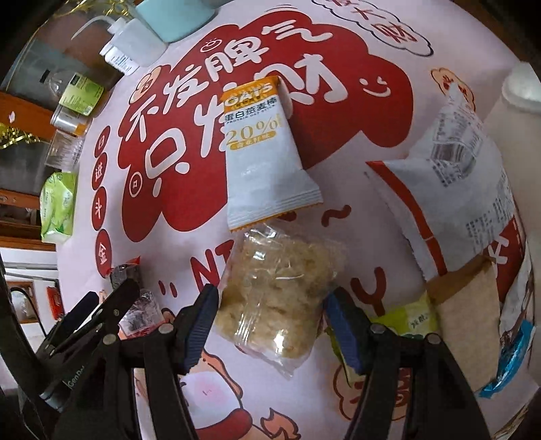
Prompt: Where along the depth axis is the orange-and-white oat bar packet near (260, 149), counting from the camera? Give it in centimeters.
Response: 11.5 cm.

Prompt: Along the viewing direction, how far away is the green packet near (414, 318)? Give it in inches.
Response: 3.6 in.

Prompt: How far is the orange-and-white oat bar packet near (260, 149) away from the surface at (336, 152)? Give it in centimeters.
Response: 5.2 cm.

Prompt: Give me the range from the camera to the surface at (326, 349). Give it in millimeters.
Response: 118 mm.

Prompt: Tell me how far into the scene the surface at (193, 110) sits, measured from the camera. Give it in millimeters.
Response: 170 mm.

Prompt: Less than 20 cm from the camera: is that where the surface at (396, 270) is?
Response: Yes.

